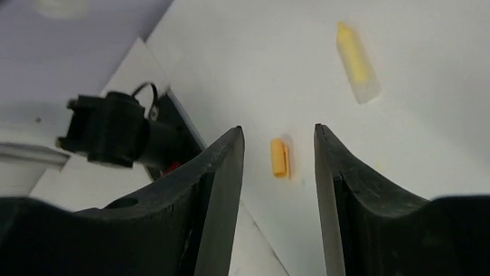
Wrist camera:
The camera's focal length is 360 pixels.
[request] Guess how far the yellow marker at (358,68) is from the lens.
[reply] About 36.5 cm
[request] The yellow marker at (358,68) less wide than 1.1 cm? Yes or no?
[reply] No
